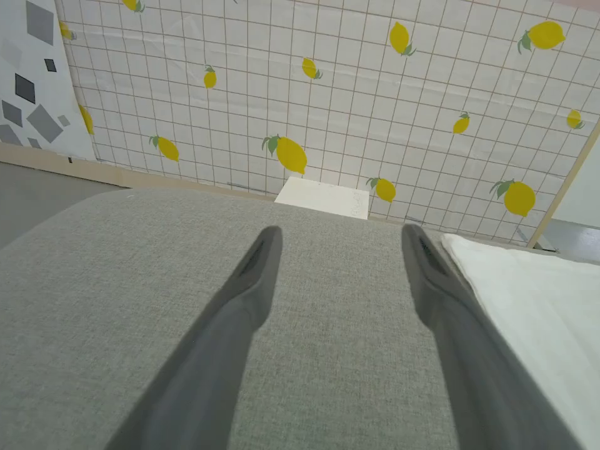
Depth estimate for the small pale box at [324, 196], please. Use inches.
Looks like 30.9 inches.
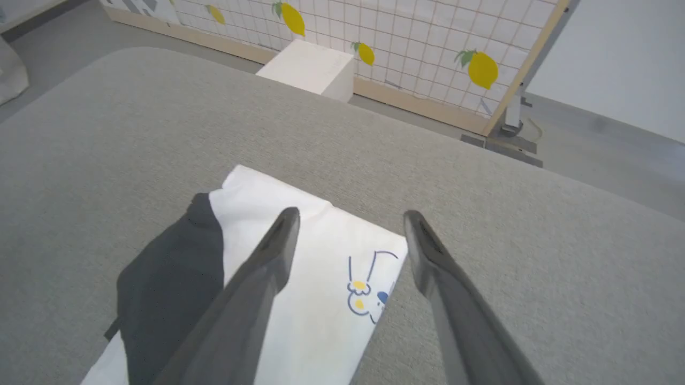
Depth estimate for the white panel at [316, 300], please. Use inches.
Looks like 8.6 inches.
